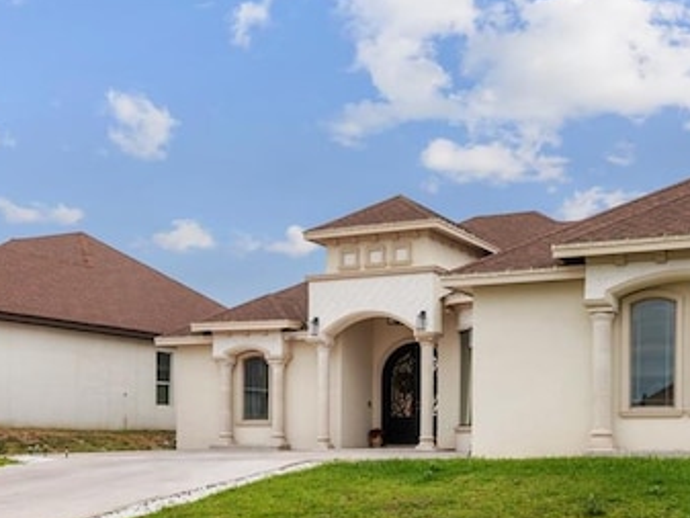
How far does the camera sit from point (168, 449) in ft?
92.3

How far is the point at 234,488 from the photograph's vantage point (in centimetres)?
1470

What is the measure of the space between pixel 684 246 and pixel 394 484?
19.9 feet

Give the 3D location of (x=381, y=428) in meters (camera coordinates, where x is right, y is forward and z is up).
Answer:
(1.01, 25.43, -4.62)

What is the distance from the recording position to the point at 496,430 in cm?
1715

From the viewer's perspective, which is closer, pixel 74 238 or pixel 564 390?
pixel 564 390

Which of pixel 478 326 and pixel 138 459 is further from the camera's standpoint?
pixel 138 459

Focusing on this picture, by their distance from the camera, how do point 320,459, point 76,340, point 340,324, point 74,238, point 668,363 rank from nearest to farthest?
point 668,363, point 320,459, point 340,324, point 76,340, point 74,238

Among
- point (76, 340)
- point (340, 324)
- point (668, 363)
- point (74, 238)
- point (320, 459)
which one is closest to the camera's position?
point (668, 363)

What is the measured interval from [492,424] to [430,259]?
6.45 m

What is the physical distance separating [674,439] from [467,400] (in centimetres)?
709

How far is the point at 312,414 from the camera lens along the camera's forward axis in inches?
968

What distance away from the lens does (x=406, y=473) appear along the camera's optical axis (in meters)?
14.4

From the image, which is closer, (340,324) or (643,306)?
(643,306)

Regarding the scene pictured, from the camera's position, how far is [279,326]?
24820mm

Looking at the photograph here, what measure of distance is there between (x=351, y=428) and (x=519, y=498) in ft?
43.0

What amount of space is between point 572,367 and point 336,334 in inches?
346

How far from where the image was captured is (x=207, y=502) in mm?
13313

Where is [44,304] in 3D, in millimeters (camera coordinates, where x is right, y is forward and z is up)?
(-9241, 29645, -1413)

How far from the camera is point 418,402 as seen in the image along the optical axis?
25309mm

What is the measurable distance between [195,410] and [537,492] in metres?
16.5

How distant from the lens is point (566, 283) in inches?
657

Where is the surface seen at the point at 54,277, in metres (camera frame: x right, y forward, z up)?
(-9.62, 31.96, -0.64)
